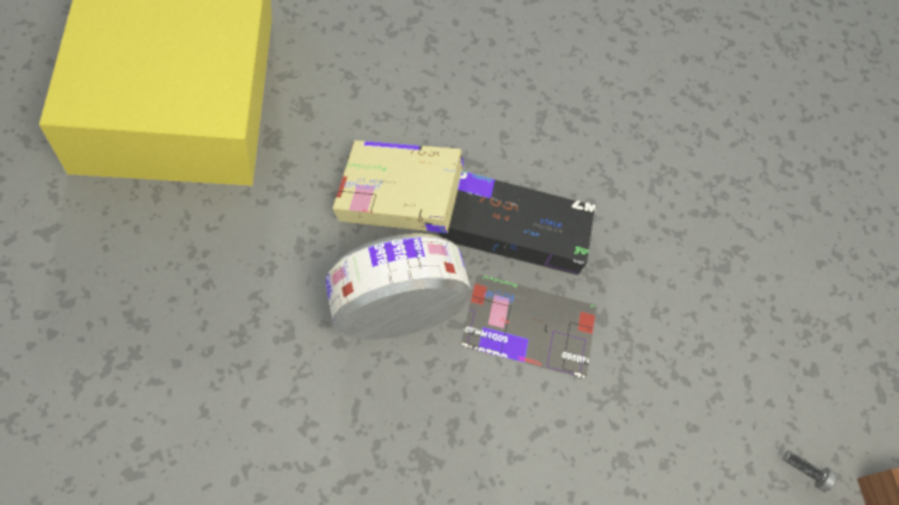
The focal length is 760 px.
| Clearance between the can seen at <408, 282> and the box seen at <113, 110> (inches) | 4.0 |
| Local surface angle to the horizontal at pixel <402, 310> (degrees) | 90 |
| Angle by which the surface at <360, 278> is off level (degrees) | 38 |
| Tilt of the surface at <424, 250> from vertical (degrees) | 72 |
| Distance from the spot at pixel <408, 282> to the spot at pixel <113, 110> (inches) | 8.6 |
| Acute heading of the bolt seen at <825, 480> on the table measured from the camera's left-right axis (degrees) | 31 |
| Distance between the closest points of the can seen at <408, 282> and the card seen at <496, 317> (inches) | 0.8 |
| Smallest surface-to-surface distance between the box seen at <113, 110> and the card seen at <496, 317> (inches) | 6.6 |
